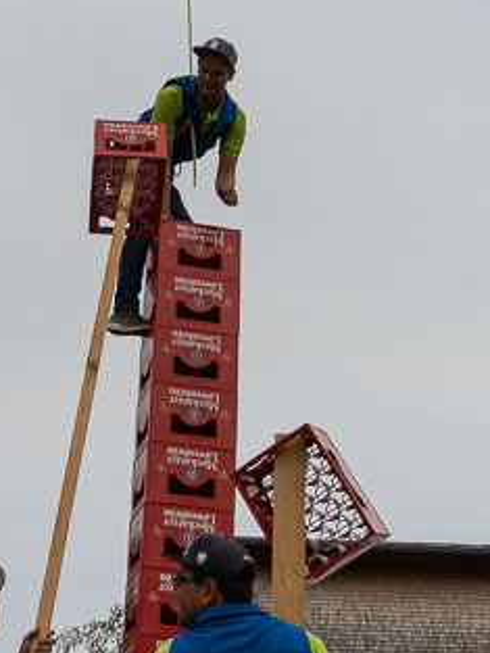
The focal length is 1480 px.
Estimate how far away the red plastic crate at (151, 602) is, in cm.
627.3
